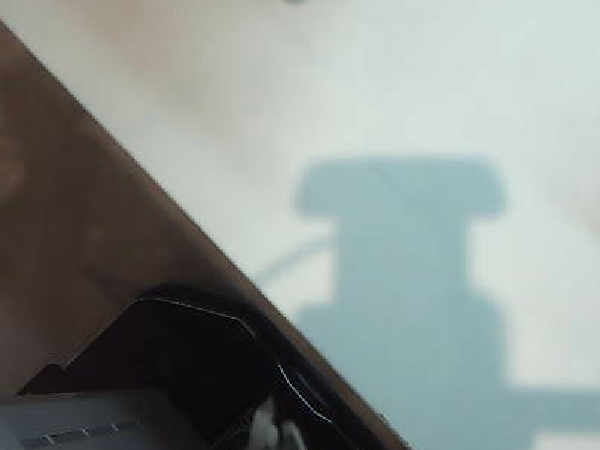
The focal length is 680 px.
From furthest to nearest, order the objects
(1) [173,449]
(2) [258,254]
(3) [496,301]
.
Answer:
1. (1) [173,449]
2. (2) [258,254]
3. (3) [496,301]

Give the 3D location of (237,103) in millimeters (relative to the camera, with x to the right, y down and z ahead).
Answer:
(-30, -57, 319)

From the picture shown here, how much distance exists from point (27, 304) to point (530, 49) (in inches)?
40.38

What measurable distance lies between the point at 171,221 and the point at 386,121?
0.832 meters

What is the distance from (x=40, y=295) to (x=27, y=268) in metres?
0.050

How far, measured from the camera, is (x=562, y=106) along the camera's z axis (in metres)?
0.290

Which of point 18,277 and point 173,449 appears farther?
point 18,277

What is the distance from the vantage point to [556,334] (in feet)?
0.923

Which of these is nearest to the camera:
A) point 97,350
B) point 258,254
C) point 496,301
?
point 496,301

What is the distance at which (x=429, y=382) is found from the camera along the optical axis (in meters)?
0.289

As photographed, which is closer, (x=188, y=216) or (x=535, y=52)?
(x=535, y=52)

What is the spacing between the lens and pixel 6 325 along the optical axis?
3.756 feet

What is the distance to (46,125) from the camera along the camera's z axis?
1160mm

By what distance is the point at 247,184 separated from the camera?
314mm

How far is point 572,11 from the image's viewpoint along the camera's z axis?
0.961 ft

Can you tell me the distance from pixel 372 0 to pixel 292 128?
71 millimetres

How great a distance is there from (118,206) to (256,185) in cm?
85.3

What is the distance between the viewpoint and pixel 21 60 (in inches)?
46.54

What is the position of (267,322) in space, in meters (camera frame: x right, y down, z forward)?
(-0.049, 0.146, 1.031)

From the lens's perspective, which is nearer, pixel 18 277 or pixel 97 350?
pixel 97 350

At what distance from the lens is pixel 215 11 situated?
32.6cm

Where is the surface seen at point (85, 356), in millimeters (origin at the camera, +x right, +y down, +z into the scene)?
(-297, 182, 979)

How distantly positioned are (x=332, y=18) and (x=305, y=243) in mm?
107
